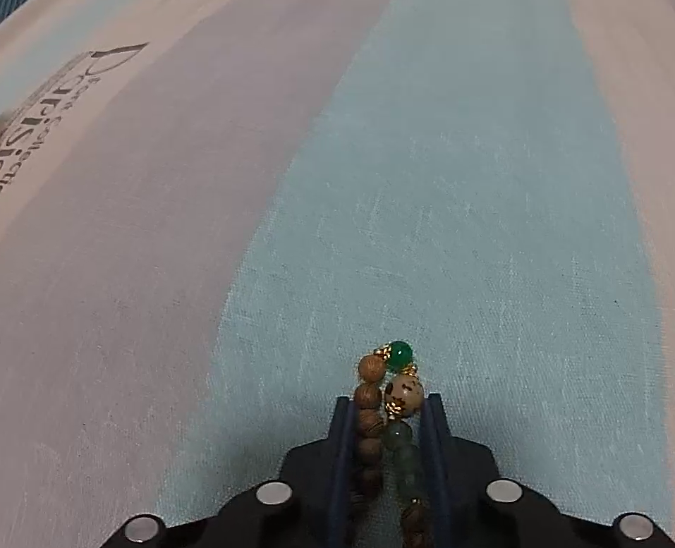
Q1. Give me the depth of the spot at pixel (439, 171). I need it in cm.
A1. Roughly 16.6 cm from the viewpoint.

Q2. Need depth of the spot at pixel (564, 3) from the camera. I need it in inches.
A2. Depth: 11.0 in.

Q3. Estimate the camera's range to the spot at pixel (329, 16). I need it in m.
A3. Its depth is about 0.271 m.

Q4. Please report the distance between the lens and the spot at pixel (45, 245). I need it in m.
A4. Its depth is about 0.170 m.

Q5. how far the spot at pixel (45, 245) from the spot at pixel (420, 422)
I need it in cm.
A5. Straight line: 18.0 cm.

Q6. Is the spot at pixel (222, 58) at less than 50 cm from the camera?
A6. Yes

